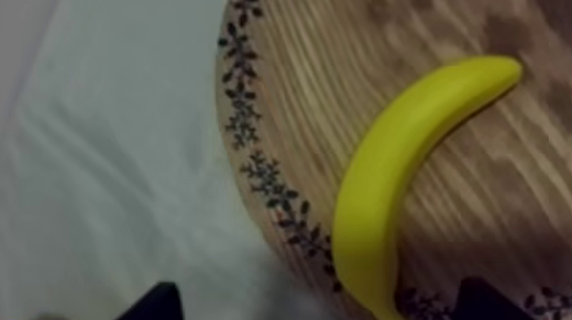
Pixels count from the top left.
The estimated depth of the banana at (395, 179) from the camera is 11.1 in.
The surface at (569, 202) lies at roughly 10.3 in from the camera.
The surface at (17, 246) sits 17.5 in from the camera.
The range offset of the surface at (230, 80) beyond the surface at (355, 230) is 2.5 in.
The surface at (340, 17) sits 12.5 in from the camera.
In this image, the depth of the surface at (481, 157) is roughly 11.1 in.
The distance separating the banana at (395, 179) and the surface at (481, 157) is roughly 2.0 in.
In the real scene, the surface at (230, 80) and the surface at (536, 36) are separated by 7.6 in, point to point.
